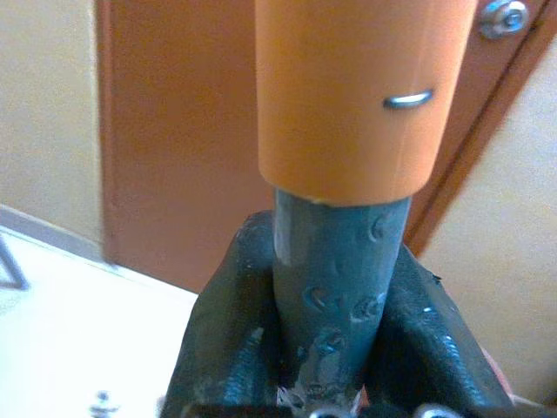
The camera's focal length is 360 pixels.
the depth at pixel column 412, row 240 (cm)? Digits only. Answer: 85.6
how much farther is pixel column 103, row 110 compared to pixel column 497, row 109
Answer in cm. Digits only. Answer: 18.6
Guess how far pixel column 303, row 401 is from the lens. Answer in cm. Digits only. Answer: 7.1
